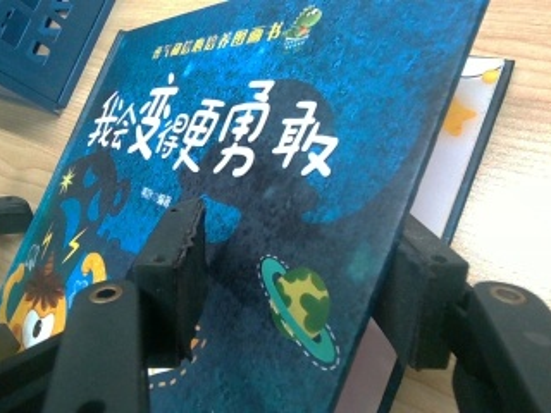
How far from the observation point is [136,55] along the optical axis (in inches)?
8.66

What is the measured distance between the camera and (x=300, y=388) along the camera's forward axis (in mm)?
77

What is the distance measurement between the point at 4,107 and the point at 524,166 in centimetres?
35.4

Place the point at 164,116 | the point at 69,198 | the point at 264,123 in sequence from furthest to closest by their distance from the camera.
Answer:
the point at 69,198 → the point at 164,116 → the point at 264,123

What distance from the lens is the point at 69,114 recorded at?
249 millimetres

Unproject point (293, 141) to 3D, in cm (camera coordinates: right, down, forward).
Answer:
(0.5, -1.8, 10.7)

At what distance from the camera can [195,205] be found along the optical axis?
0.327 feet

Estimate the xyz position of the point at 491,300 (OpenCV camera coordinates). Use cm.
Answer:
(3.7, 1.6, 6.7)

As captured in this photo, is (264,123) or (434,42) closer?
(434,42)

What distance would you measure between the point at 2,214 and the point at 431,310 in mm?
240

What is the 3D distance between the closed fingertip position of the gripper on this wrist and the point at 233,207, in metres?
0.017

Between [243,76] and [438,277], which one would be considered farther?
[243,76]

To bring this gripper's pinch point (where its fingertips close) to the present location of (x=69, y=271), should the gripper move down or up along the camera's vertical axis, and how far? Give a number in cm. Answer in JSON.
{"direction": "down", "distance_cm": 2.3}

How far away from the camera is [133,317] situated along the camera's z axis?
6.1 centimetres

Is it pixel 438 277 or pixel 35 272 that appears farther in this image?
pixel 35 272

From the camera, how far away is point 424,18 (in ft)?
0.307

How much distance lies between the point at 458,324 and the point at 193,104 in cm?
13.8

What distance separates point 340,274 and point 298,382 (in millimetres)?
24

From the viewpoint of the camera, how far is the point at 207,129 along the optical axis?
15.3 cm

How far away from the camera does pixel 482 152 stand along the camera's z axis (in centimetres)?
13.4

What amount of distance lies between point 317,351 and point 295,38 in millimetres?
106

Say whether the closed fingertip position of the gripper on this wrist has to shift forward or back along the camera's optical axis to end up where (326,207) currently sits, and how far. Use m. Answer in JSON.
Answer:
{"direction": "back", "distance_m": 0.022}

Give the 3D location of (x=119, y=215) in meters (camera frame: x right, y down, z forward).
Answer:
(-0.073, 0.004, 0.170)

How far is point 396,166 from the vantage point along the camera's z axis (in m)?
0.084

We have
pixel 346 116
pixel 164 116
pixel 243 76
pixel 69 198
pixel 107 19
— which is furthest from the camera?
pixel 107 19

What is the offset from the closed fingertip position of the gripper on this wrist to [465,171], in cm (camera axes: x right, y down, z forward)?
(6.5, -2.1, 2.1)

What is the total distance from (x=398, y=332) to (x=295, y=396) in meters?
0.025
